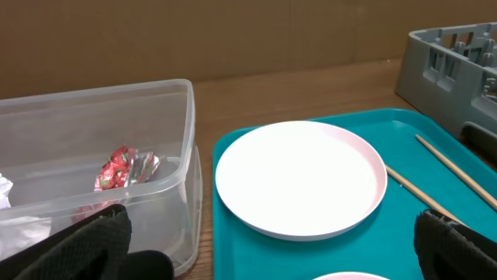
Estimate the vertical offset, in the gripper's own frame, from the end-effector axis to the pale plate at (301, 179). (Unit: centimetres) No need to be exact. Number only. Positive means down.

14

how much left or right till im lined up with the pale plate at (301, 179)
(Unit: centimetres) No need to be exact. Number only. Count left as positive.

-3

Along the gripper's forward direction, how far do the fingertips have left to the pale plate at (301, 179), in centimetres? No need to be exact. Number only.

20

